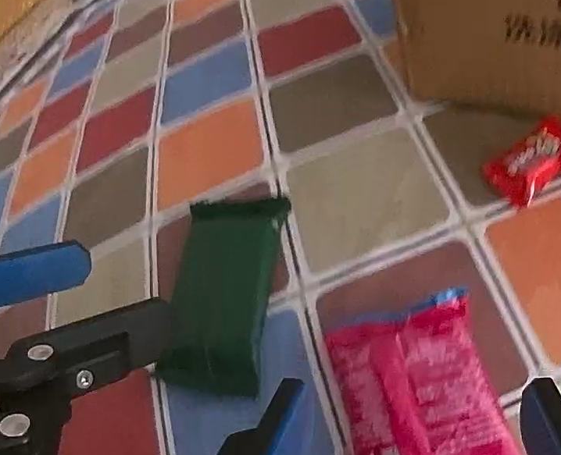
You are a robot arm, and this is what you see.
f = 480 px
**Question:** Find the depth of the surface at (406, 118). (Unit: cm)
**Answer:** 23.8cm

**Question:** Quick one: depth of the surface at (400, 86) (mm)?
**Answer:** 255mm

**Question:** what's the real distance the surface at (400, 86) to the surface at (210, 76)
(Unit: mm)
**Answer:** 141mm

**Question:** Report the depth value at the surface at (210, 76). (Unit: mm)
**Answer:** 329mm

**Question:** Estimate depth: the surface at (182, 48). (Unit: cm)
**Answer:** 37.5cm

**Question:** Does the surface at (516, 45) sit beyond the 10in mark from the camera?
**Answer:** No

